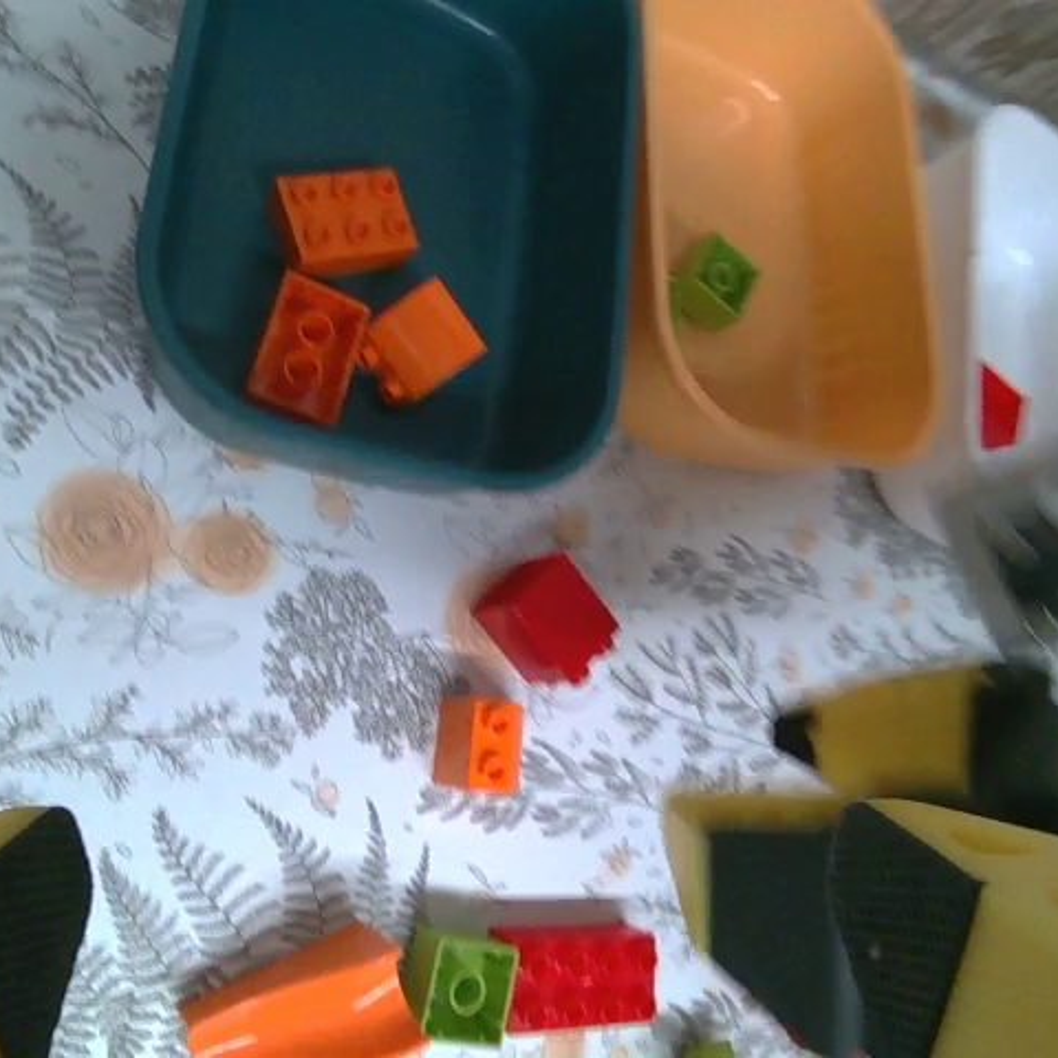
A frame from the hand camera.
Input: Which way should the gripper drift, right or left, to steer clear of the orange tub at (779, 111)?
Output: left
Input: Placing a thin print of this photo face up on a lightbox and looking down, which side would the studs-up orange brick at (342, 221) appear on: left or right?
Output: left
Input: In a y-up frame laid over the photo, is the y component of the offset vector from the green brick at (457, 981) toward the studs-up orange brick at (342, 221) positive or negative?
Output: positive
